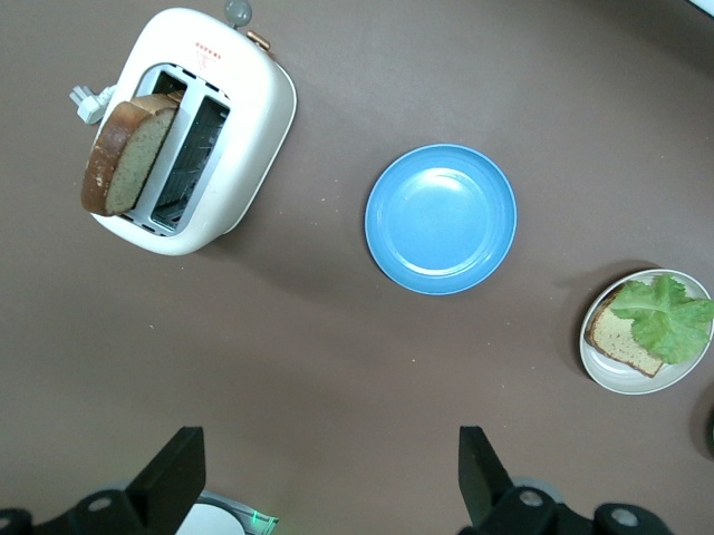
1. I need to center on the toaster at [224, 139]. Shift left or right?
Left
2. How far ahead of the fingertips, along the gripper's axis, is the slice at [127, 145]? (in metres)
About 0.176 metres
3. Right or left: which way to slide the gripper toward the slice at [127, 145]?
Left
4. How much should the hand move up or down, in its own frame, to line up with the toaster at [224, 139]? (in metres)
Up 0.162 metres
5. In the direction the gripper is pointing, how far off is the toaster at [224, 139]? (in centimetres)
About 24.1 centimetres
